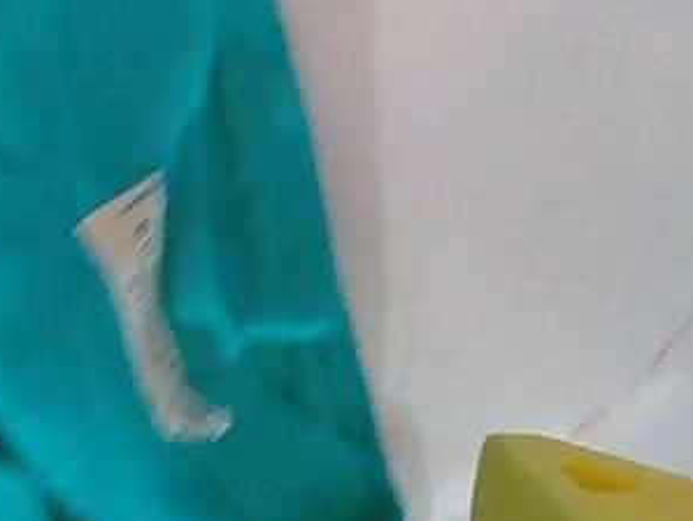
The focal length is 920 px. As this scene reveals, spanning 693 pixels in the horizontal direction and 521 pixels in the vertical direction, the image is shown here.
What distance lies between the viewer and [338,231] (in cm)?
18.2

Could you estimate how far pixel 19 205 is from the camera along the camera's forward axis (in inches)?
5.39

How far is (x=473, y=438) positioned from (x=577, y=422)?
2.2cm

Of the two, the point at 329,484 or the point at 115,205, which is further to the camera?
the point at 329,484

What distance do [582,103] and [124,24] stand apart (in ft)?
0.310

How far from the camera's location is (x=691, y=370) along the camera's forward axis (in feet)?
0.665

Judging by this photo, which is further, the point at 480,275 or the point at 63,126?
the point at 480,275

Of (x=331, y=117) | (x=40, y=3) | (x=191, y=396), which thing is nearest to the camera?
(x=40, y=3)

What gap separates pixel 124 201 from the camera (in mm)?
139

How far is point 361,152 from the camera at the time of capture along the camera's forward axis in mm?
180

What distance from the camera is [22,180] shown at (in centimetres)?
13.6

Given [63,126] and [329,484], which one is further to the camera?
[329,484]

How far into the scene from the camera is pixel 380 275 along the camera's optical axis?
185 mm

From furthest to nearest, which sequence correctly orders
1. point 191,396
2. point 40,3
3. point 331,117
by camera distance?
point 331,117 → point 191,396 → point 40,3

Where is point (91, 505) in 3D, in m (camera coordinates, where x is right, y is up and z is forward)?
(-0.042, -0.040, 0.151)

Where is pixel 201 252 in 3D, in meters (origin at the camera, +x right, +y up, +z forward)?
(-0.024, 0.001, 0.153)

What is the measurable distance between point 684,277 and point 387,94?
0.071 m

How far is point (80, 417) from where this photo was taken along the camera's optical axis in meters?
0.147

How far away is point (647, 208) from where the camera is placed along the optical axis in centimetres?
19.4

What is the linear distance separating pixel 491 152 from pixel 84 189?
84 mm

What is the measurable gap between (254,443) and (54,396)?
0.038m

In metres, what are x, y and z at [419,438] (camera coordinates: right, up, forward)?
(0.014, -0.035, 0.193)

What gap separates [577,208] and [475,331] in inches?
1.25
